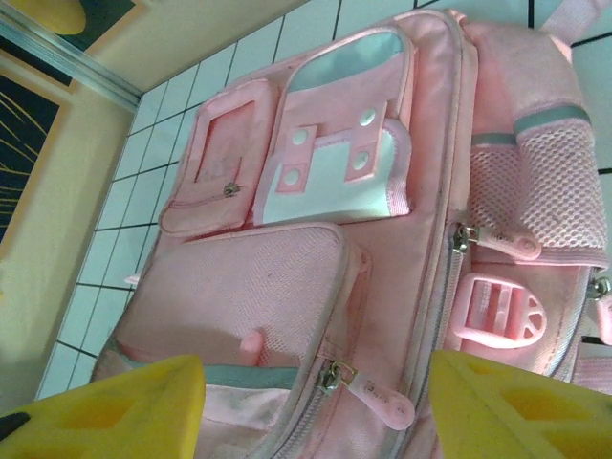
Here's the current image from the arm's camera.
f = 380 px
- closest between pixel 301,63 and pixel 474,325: Pixel 474,325
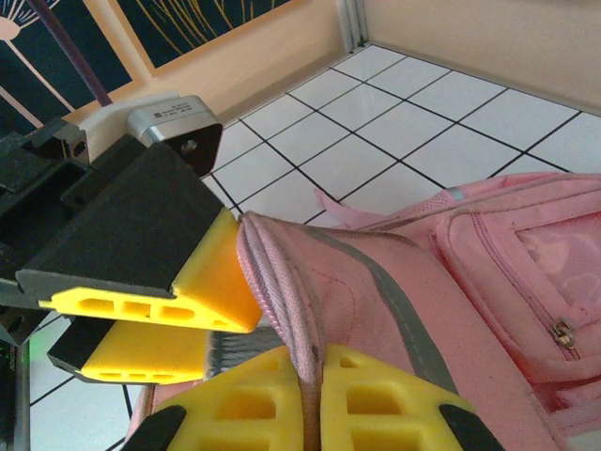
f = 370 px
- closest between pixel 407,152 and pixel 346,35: Pixel 407,152
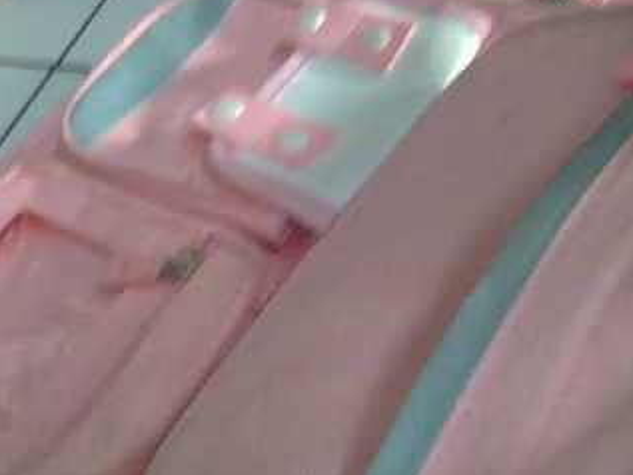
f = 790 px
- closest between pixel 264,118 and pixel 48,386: Pixel 48,386
